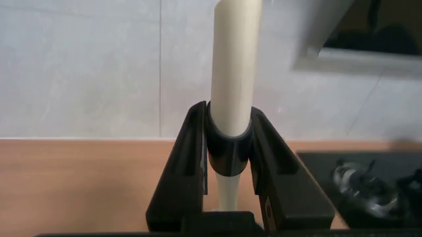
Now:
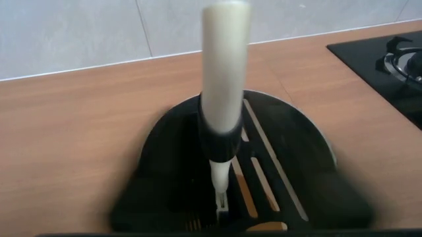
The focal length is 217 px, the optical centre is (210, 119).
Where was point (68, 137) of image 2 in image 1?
[85, 204]
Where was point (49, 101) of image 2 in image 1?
[70, 166]
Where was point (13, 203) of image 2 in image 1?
out of view
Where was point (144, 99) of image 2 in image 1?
[150, 177]
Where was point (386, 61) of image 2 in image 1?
[335, 173]
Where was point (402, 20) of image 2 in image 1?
[350, 137]
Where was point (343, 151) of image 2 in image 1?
out of view
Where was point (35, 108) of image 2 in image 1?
[57, 171]
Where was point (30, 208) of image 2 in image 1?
out of view
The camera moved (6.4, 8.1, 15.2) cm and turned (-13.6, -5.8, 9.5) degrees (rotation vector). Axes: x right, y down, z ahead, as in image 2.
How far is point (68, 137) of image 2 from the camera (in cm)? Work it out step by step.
Same point in image 1: (85, 204)
Lens distortion: small
Corrected for the turn = (85, 204) rotated by (13.6, 5.8, -9.5) degrees = (130, 162)
Parallax in x = 130 − 68 = 62 px
Pixels from centre = 130 − 210 = -80 px
Depth = (focal length × move right − pixels from centre × move ahead) / parallax = (217 × 6.4 − (-80) × 15.2) / 62 = (1388.8 − (-1216)) / 62 = 2604.8 / 62 = 42.0 cm
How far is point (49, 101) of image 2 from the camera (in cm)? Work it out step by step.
Same point in image 1: (70, 166)
Lens distortion: small
Corrected for the turn = (70, 166) rotated by (13.6, 5.8, -9.5) degrees = (108, 132)
Parallax in x = 108 − 49 = 59 px
Pixels from centre = 108 − 210 = -102 px
Depth = (focal length × move right − pixels from centre × move ahead) / parallax = (217 × 6.4 − (-102) × 15.2) / 59 = (1388.8 − (-1550.4)) / 59 = 2939.2 / 59 = 49.8 cm
